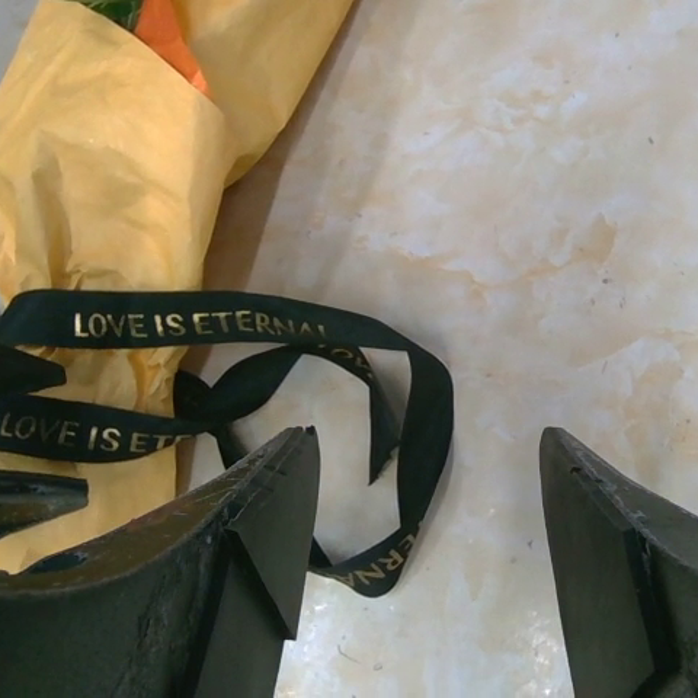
The arm's lateral step to align the jaws with the black ribbon is 15.6 cm left.
The distance from the camera to the black ribbon is 25.2 cm.
